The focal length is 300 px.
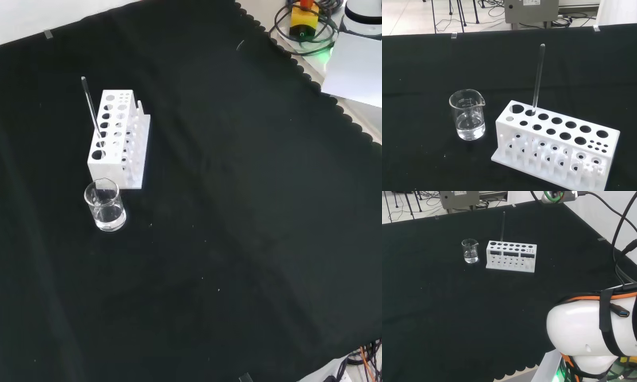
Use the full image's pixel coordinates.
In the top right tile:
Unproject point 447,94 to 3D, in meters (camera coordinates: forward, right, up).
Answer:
(0.804, -0.164, 0.004)

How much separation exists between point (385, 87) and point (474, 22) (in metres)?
2.10

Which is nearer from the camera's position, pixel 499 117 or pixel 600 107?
pixel 499 117

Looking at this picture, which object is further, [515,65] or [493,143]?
[515,65]

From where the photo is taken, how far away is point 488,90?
808 millimetres

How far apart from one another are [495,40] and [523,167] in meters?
0.54

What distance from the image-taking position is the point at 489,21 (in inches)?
111.20

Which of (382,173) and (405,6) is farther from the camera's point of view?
(405,6)

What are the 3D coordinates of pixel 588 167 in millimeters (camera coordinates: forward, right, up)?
(536, 142, -131)

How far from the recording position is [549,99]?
0.77 meters

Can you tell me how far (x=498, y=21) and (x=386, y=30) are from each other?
100.0 cm

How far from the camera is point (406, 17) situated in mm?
2914

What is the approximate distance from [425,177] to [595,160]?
1.082 ft

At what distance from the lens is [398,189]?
583 mm

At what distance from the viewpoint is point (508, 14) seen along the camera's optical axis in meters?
2.41

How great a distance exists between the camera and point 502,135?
61.4 cm

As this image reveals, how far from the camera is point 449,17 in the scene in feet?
9.44
